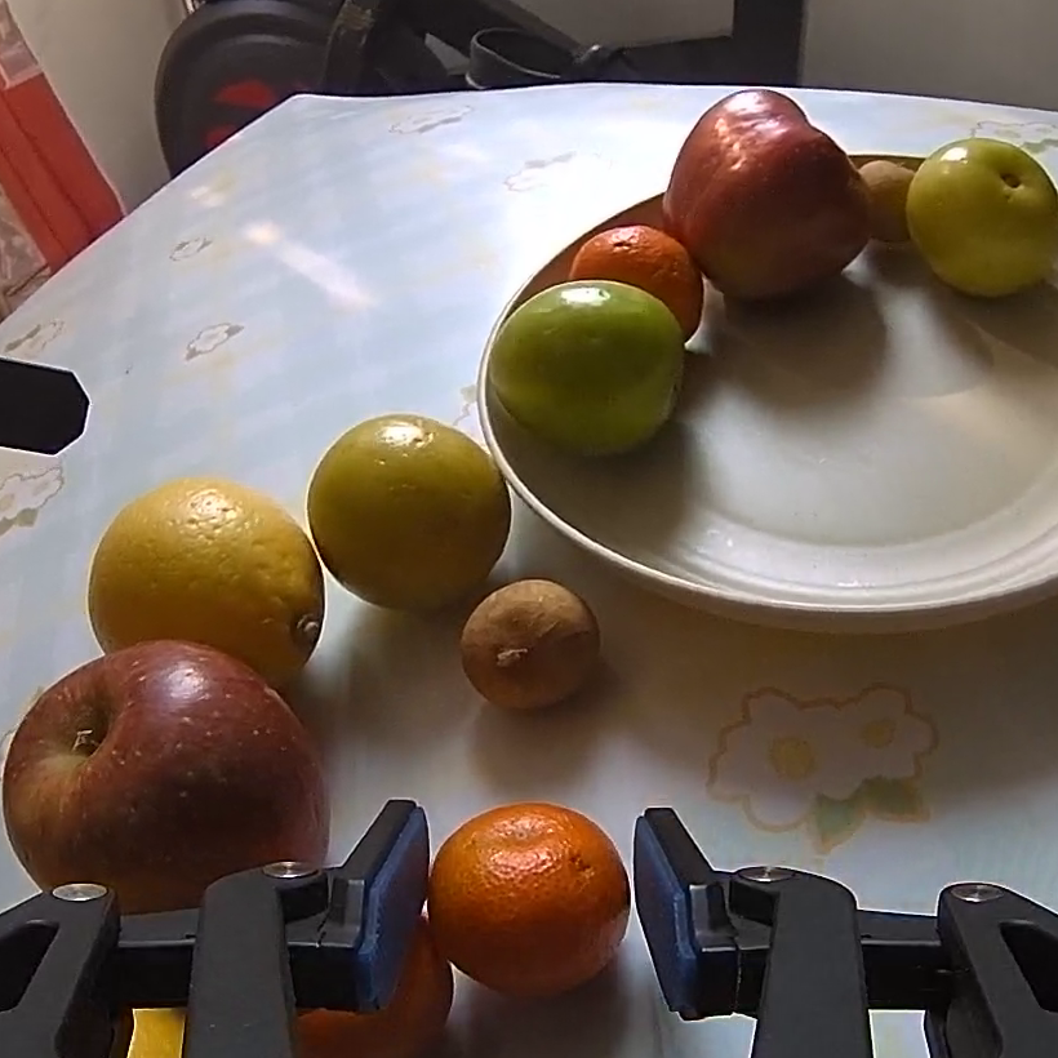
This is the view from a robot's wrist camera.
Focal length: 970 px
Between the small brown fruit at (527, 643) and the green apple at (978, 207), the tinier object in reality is the small brown fruit.
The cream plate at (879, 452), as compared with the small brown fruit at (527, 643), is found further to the right in the image.
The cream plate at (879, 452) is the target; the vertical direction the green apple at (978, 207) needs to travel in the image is down.
